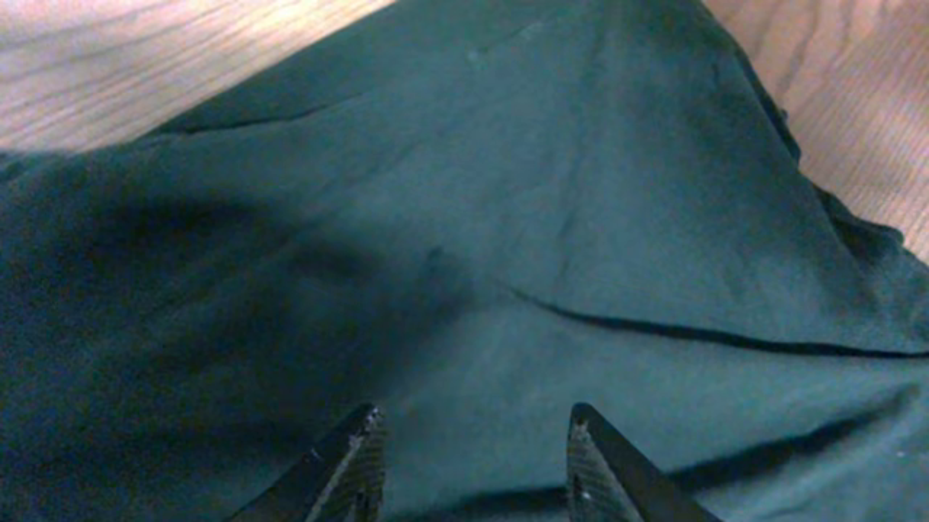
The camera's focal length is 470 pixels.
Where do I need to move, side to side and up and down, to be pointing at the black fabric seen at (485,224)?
right 0.8 centimeters, up 0.1 centimeters
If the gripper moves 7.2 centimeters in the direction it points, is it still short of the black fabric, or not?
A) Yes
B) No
A
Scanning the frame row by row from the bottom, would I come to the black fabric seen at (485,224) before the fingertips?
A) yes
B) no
B
